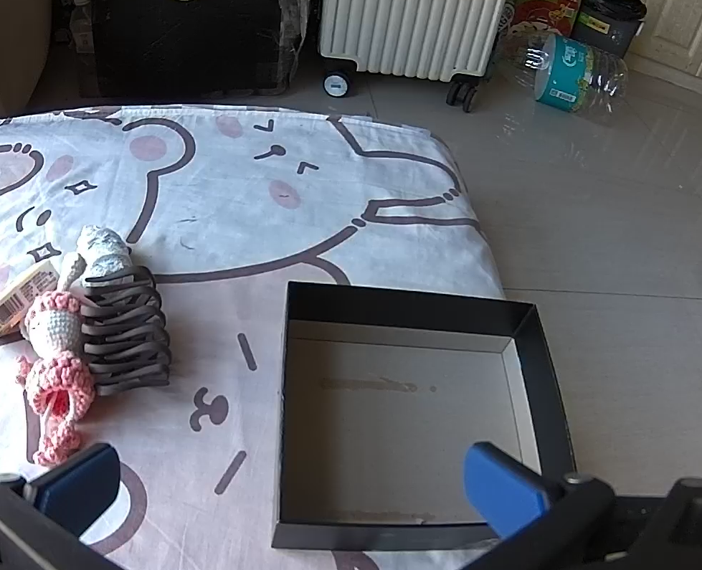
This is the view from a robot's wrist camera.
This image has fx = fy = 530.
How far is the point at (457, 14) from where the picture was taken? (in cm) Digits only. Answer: 92.9
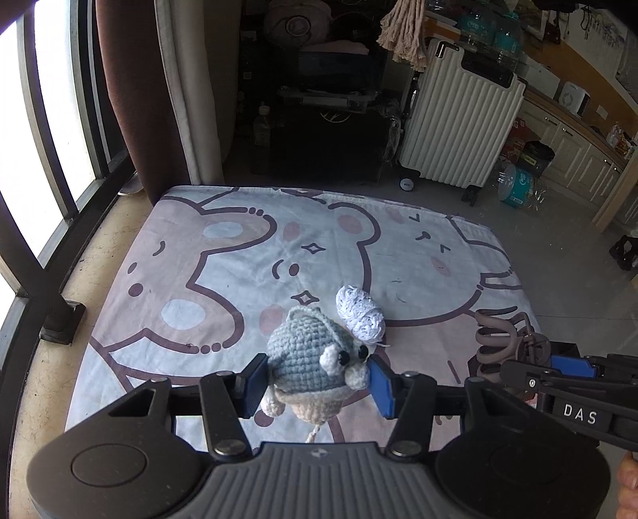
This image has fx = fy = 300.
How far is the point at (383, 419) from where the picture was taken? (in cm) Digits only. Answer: 31.4
